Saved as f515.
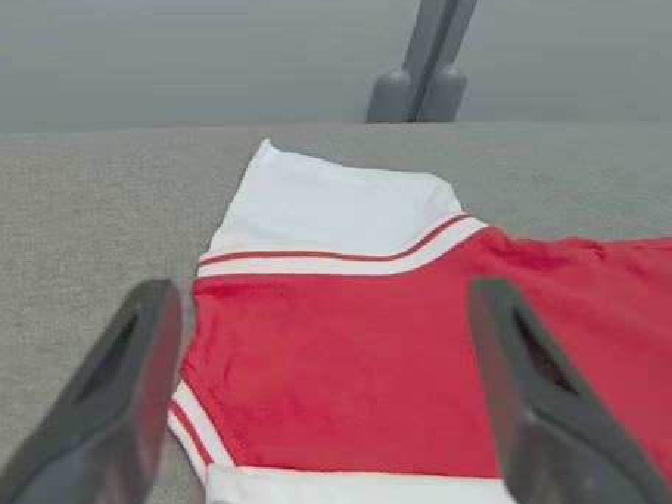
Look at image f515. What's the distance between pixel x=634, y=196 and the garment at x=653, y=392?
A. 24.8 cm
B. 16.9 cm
B

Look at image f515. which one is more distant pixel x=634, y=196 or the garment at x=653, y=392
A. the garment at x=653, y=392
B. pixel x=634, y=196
B

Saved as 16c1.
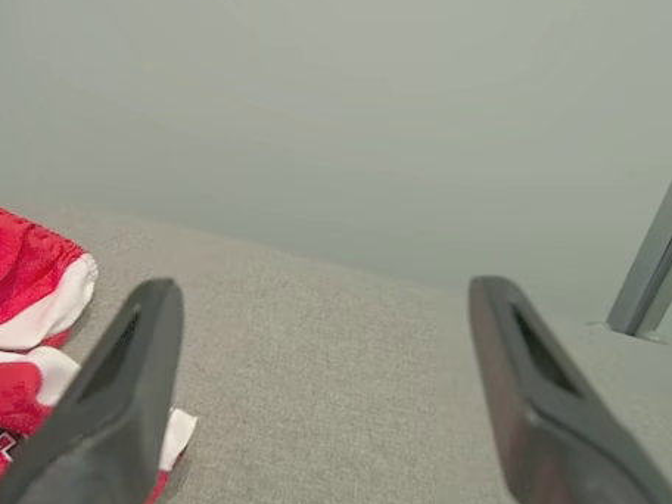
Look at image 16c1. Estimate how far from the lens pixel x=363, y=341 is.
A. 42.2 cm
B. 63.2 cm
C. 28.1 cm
A

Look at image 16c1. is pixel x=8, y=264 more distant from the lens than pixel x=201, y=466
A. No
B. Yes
B

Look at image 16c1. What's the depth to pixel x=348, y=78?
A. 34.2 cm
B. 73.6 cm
B

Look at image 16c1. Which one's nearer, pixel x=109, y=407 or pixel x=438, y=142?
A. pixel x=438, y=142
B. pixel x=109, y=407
B

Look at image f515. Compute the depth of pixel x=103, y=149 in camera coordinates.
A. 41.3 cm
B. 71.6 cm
A

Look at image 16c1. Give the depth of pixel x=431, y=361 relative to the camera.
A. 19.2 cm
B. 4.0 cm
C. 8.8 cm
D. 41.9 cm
D

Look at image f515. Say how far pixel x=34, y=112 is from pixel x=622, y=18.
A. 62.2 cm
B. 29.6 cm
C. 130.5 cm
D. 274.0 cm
A

